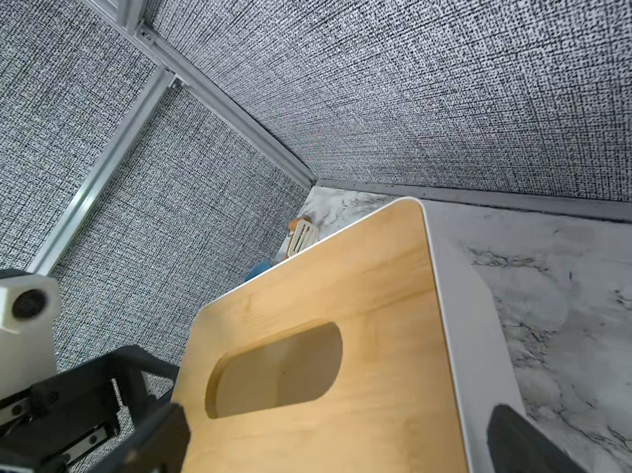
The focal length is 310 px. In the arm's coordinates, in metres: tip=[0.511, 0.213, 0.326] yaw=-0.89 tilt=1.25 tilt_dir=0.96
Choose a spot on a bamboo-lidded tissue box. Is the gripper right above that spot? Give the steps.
Bamboo-lidded tissue box: pixel (345, 375)
Where the gripper would land: (378, 438)
Offset right in the image: about -0.015 m
Offset up in the image: about 0.023 m
Image right, in the arm's axes = (cos(yaw), sin(yaw)) = (cos(-0.89), sin(-0.89)) = (0.629, -0.777)
Image up, in the arm's axes = (-sin(yaw), cos(yaw)) = (0.777, 0.629)
Move = offset right * image right + offset up * image up = -0.015 * (0.629, -0.777) + 0.023 * (0.777, 0.629) = (0.008, 0.026) m
Goal = tip + move = (0.511, 0.213) + (0.008, 0.026) = (0.519, 0.239) m
Distance to move = sqrt(0.008^2 + 0.026^2) = 0.027 m
Lined up (within 0.02 m)? 0.027 >= 0.02, so no
